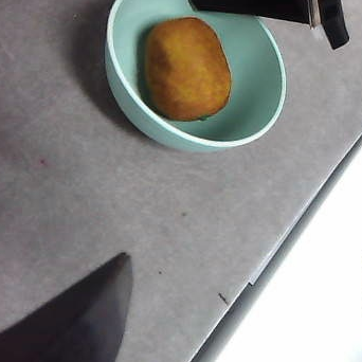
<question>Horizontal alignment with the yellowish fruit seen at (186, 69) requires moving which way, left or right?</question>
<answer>Should be left.</answer>
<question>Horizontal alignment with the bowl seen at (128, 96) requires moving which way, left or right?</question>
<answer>Should be left.</answer>
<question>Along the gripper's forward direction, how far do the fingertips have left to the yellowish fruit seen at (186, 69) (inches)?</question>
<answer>7.6 inches.</answer>
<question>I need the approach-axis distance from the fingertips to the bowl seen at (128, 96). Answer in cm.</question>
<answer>15.5 centimetres along the approach axis.</answer>
